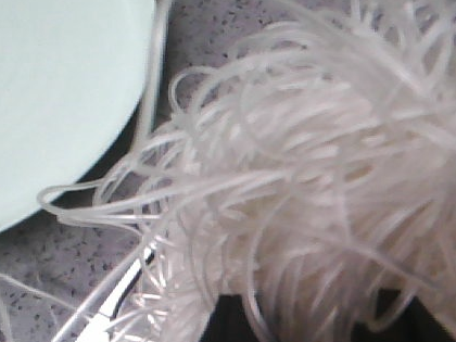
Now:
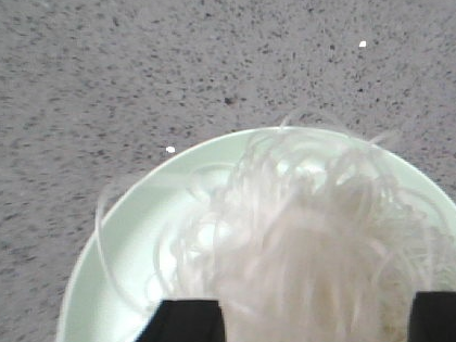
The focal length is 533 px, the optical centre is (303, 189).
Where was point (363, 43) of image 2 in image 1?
out of view
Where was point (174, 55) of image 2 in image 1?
out of view
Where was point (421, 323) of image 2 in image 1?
on the gripper
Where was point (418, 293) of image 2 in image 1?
on the gripper
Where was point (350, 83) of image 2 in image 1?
out of view
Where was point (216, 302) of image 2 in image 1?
on the gripper
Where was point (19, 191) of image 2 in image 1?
out of view
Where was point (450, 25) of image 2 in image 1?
out of view
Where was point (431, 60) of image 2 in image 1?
out of view
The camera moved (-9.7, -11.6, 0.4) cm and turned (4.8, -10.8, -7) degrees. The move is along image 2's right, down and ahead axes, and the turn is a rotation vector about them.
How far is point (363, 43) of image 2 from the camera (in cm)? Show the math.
In image 1: out of view, so can't triangulate
Estimated depth: about 29.5 cm
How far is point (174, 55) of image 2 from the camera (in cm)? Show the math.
In image 1: out of view, so can't triangulate
Estimated depth: about 29.0 cm
